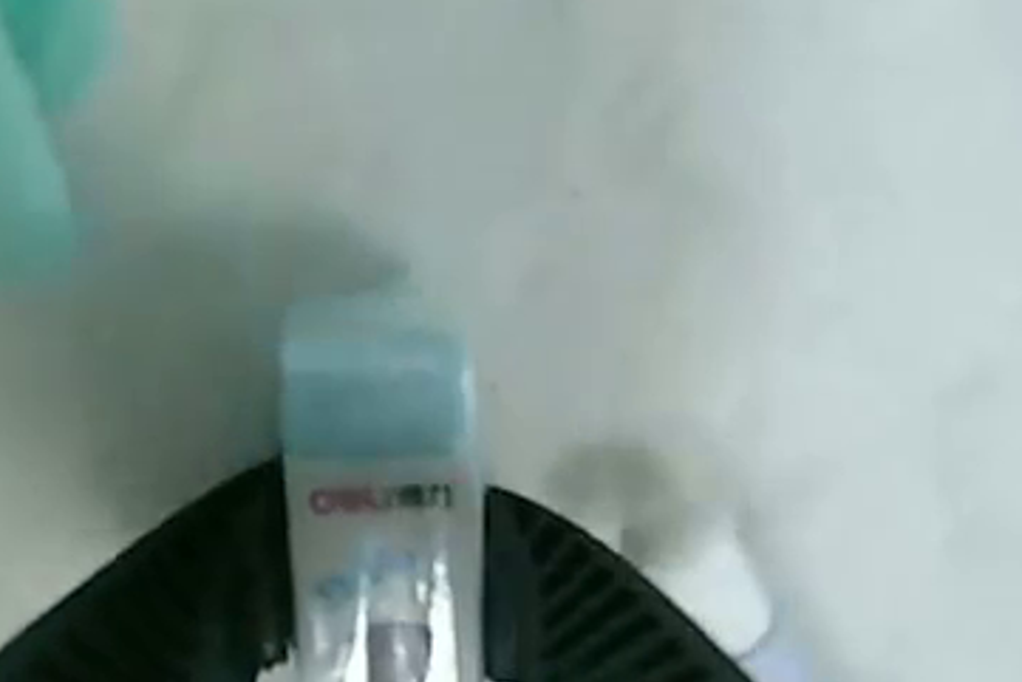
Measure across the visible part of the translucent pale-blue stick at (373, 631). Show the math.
Actual span ≈ 1.9 cm
Endpoints: (294, 635), (484, 626)
Span in pixels = √((484 - 294)² + (635 - 626)²) = 190 px
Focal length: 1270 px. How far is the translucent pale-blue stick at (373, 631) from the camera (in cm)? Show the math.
Depth = focal length · actual span / span in pixels = 1270 · 1.9 / 190 = 12.7 cm
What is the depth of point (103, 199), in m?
0.143
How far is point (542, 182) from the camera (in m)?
0.148
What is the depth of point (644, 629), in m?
0.108
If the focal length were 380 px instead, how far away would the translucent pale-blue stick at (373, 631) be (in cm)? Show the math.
Depth = focal length · actual span / span in pixels = 380 · 1.9 / 190 = 3.8 cm
